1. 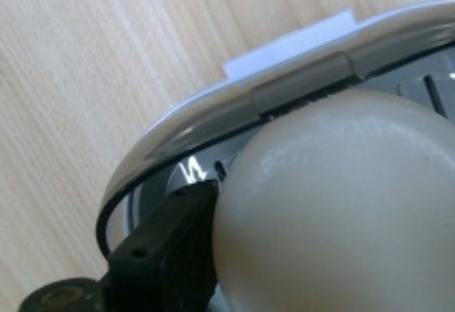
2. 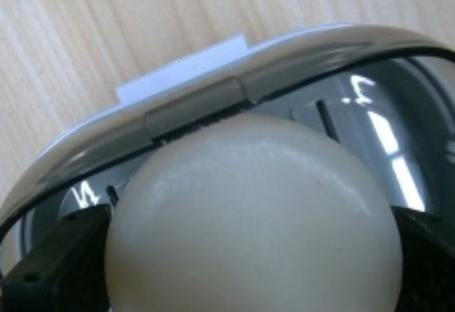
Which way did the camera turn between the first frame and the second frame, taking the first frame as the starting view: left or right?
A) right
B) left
A) right
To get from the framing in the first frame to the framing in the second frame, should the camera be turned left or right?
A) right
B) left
A) right
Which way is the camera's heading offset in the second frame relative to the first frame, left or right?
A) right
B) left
A) right
